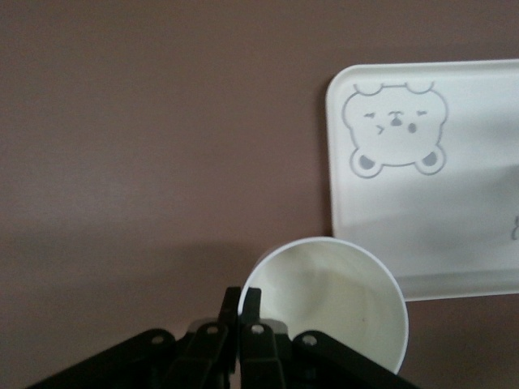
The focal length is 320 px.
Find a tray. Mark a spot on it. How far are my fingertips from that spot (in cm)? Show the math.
Where the fingertips would meet: pixel (242, 316), depth ≈ 16.4 cm
Tray: pixel (424, 134), depth ≈ 29.9 cm
Ahead = object depth − fingertip depth = 29.9 − 16.4 = 13.5 cm
Right of the fingertips ≈ 16.6 cm
Down from the fingertips ≈ -12.4 cm
Straight-line distance = √(ahead² + right² + down²) = √(13.5² + 16.6² + (-12.4)²) = 24.7 cm
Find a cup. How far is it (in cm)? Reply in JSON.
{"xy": [323, 284], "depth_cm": 21.3}
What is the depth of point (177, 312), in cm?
29.2
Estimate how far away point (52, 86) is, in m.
0.288
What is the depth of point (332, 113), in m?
0.294
